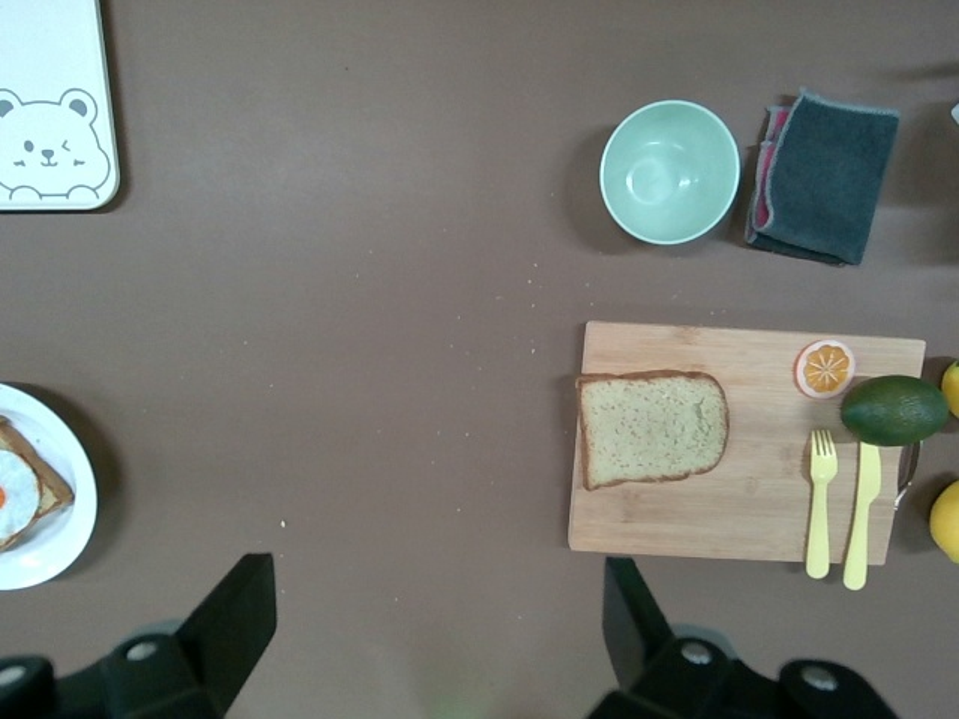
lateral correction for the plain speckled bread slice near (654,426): right
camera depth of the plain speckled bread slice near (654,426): 554 mm
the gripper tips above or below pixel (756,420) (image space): below
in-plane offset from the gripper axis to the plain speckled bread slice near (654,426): 178 mm to the right / 47 mm down
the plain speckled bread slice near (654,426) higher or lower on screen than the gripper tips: higher
